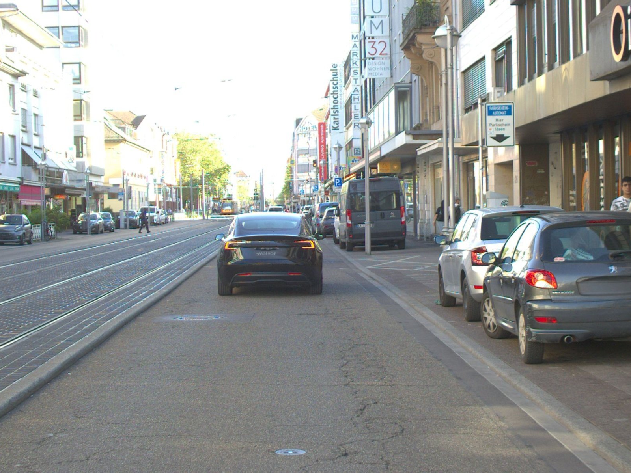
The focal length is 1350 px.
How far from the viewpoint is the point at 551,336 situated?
489 inches

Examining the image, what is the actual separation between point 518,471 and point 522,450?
663 millimetres

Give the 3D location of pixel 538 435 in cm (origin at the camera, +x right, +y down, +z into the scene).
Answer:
(154, 137, 935)

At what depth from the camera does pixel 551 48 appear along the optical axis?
3221 centimetres

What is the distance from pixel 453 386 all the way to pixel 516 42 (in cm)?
2678

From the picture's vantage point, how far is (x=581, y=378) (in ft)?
39.2

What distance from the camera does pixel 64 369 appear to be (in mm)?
12241

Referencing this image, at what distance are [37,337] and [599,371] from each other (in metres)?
6.54

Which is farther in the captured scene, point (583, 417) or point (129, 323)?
point (129, 323)

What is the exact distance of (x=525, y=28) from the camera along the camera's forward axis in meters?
35.8

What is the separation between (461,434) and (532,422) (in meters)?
0.81

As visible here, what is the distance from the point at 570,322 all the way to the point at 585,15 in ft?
56.2

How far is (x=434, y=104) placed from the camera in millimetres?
57742

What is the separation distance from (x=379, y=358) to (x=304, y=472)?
6.05 m

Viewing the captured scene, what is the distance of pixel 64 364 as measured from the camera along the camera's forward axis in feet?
41.5

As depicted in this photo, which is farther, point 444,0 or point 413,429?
point 444,0

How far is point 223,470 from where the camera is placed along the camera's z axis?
319 inches

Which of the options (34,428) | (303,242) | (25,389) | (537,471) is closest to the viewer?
(537,471)

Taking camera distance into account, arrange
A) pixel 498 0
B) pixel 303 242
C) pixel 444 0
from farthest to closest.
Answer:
pixel 444 0
pixel 498 0
pixel 303 242

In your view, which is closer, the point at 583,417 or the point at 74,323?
the point at 583,417

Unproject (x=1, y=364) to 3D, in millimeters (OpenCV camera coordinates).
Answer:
(-3030, 1227, 13006)

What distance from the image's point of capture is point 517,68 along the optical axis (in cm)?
3843

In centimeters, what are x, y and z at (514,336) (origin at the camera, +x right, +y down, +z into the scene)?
(224, 112, 1524)
